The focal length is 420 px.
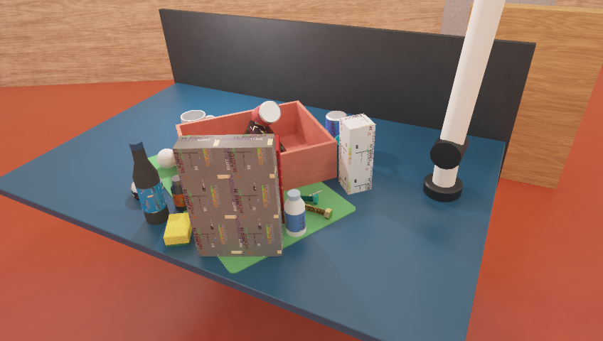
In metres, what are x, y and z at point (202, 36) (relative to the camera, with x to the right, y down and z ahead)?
(-0.400, -0.540, 1.688)

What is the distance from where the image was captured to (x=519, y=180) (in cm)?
232.7

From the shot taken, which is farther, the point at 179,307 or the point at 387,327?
the point at 179,307

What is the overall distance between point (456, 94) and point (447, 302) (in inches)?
18.21

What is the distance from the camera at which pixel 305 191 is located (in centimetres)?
116.6

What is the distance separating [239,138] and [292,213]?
24.0 centimetres

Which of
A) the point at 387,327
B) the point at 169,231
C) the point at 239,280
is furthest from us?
the point at 169,231

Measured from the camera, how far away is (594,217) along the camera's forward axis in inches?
81.47

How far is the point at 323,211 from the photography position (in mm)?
1062

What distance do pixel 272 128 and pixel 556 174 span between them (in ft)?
5.484

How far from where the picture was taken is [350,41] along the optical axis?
55.64 inches

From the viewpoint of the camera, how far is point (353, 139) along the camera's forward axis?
3.465ft

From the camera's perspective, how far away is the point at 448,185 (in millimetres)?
1097

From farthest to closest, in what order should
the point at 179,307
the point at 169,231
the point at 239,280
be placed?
the point at 179,307
the point at 169,231
the point at 239,280

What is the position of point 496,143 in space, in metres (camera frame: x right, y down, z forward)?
(0.627, -0.088, 1.346)

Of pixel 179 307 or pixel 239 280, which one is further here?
pixel 179 307

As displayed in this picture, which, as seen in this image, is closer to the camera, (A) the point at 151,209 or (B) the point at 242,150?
(B) the point at 242,150

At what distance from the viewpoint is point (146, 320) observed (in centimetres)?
166.9

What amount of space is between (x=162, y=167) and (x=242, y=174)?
530mm

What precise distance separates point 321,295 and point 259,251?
17.9 cm

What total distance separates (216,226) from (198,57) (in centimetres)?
105.6

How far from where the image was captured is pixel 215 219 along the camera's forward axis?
90.5 cm

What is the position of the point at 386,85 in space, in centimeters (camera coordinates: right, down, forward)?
(29.1, -29.1, 143.6)
